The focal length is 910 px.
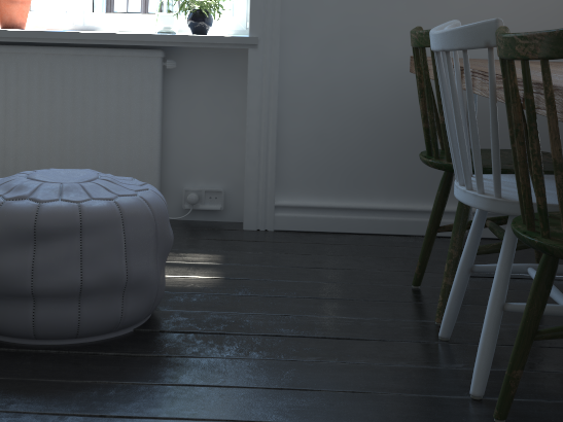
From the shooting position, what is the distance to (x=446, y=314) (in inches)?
97.3

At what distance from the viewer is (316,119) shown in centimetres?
361

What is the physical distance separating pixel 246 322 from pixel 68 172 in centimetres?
64

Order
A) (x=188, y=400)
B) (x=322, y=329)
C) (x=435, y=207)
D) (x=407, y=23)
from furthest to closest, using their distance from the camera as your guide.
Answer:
(x=407, y=23), (x=435, y=207), (x=322, y=329), (x=188, y=400)

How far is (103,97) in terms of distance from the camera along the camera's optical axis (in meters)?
3.60

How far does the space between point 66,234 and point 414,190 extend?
1771 millimetres

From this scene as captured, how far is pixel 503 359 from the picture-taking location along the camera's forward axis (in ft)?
7.79

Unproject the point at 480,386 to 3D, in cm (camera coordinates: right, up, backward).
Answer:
(44, -38, -211)

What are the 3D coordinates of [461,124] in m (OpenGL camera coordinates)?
(0.42, 0.20, -2.13)

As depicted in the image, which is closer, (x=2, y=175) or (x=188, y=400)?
(x=188, y=400)

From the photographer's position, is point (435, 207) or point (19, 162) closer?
point (435, 207)

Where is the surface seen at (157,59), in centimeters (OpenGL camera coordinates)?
(-49, 60, -357)

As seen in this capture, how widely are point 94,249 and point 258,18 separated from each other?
153cm

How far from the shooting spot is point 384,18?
353cm

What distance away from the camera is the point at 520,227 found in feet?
5.81

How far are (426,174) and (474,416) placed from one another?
1724 mm

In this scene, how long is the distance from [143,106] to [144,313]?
1366mm

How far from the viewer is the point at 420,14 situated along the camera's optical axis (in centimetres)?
353

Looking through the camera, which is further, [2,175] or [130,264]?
[2,175]

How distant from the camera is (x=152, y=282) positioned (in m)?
2.42

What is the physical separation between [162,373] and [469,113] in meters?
0.93

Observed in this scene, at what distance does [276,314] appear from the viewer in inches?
104

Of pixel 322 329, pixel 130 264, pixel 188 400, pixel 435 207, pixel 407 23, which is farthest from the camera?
pixel 407 23
